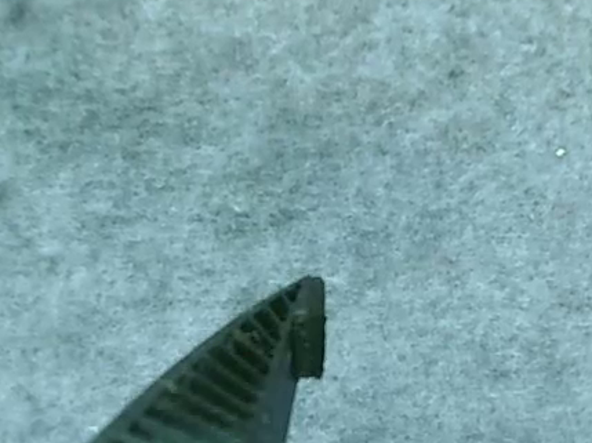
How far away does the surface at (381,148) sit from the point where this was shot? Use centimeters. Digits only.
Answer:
15.6
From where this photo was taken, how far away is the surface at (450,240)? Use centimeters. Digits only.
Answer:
16.0
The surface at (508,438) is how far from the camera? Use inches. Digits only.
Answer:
6.6
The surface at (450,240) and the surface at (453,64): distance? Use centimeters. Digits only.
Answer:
4.5
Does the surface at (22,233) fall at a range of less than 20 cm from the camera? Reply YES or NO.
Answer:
YES
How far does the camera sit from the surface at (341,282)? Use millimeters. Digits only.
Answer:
165
